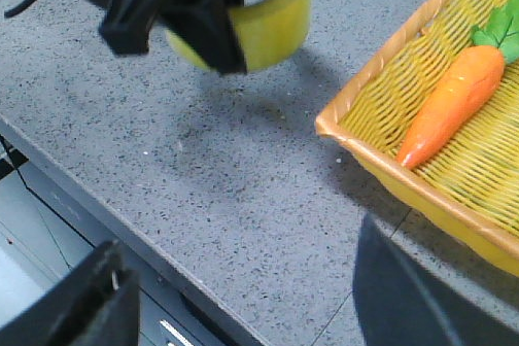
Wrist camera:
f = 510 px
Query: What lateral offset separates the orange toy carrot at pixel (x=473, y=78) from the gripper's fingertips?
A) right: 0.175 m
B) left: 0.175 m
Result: A) right: 0.175 m
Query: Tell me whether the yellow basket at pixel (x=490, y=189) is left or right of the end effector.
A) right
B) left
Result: A) right
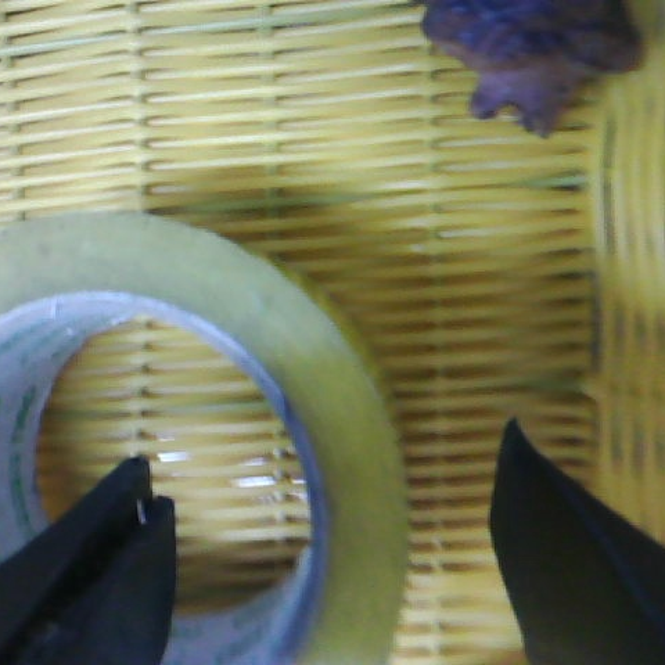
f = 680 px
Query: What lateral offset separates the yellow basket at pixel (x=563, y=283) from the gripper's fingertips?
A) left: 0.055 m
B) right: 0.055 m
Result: B) right: 0.055 m
